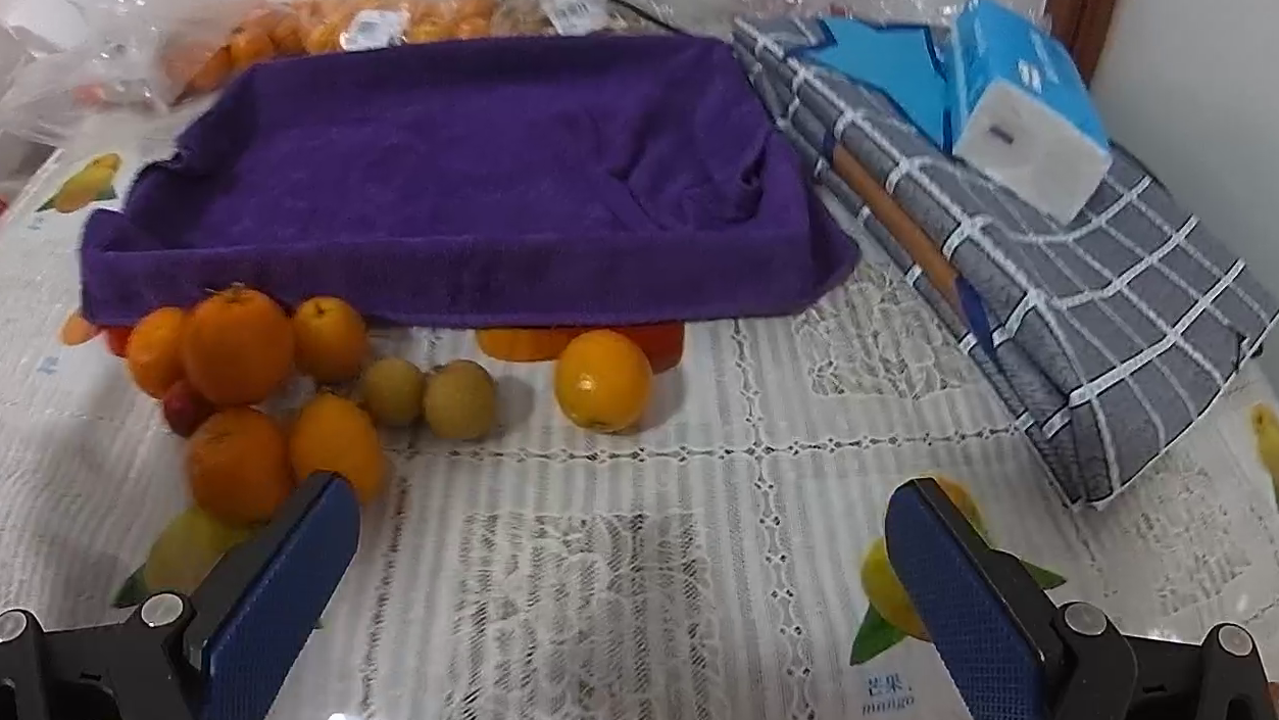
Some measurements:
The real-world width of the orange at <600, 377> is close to 3 cm.
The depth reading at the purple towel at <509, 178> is 31 cm.
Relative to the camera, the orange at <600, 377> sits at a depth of 20 cm.
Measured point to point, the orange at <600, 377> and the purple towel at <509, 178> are 15 cm apart.
